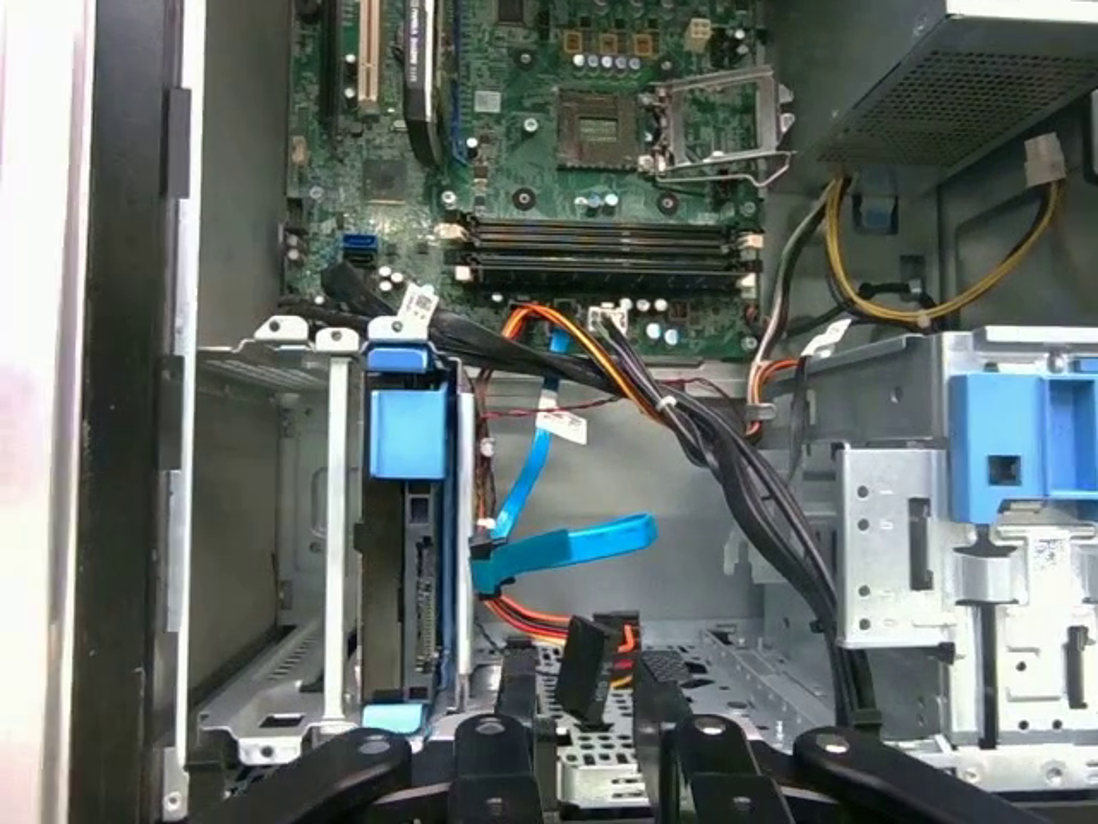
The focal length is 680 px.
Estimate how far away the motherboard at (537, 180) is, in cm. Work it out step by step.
True span ≈ 23.5 cm
Opposite edges: (289, 180), (747, 180)
Apparent span = 747 − 289 = 458 px
Depth = focal length × true span / apparent span = 680 × 23.5 / 458 = 34.9 cm
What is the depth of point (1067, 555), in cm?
21.1
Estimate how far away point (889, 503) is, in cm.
20.7
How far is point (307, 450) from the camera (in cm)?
35.0
